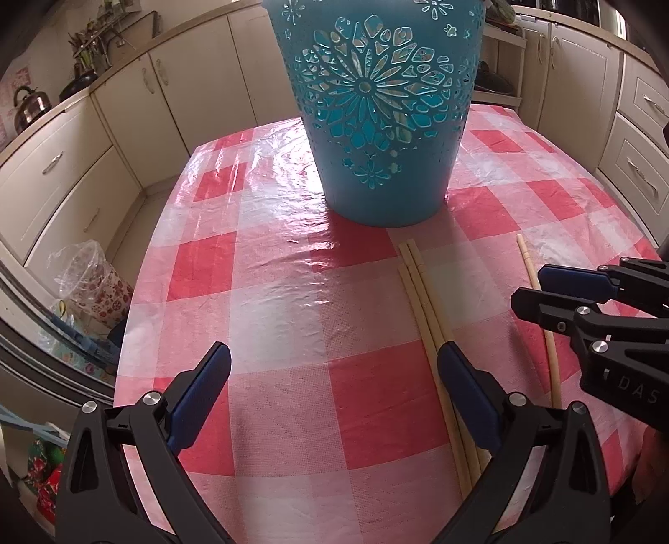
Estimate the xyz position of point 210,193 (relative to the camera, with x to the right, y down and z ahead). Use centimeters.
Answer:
(-12.2, -7.8, 22.8)

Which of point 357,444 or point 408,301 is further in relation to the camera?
point 408,301

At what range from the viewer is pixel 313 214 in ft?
0.631

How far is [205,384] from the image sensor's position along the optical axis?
84 mm

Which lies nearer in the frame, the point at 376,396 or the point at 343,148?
the point at 376,396

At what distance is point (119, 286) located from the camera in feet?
2.040

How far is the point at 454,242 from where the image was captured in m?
0.161

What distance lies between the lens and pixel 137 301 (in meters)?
0.155

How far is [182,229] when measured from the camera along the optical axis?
0.651 feet

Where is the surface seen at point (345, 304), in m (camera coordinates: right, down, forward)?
(0.007, 0.018, 0.143)

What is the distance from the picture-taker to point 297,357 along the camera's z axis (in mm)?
128

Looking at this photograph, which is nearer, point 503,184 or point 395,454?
point 395,454

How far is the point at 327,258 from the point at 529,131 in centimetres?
38.5

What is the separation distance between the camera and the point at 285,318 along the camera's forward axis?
0.142 meters

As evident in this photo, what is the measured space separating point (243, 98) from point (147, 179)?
0.684 meters

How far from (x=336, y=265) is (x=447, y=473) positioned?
13.4 cm

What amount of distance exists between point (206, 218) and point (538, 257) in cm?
27.0

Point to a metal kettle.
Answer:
(29, 105)

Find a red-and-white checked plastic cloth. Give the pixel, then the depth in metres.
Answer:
[284,293], 0.153 metres
